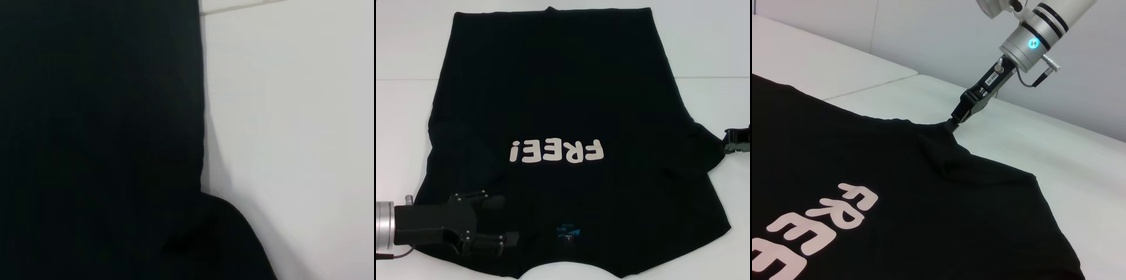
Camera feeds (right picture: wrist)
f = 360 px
**Question:** Let me know the depth of the spot at column 990, row 35. Spell it out.
**Answer:** Eighty-three centimetres.

**Question:** Let me know the depth of the shirt near column 898, row 198. Spell it out.
**Answer:** Thirty-eight centimetres.

**Question:** Let me know the depth of the spot at column 762, row 121. Spell it out.
**Answer:** Forty-seven centimetres.

**Question:** Let me know the depth of the spot at column 1018, row 192. Spell it out.
**Answer:** Forty-five centimetres.

**Question:** Let me know the depth of the spot at column 878, row 244. Spell it out.
**Answer:** Thirty-one centimetres.

**Question:** Let me know the depth of the spot at column 836, row 44. Spell it out.
**Answer:** Ninety-five centimetres.

**Question:** Camera-to-spot at column 784, row 156 range? Spell it out.
**Answer:** Forty centimetres.

**Question:** Depth of the spot at column 1090, row 97 from the viewer? Spell it out.
**Answer:** Eighty-one centimetres.

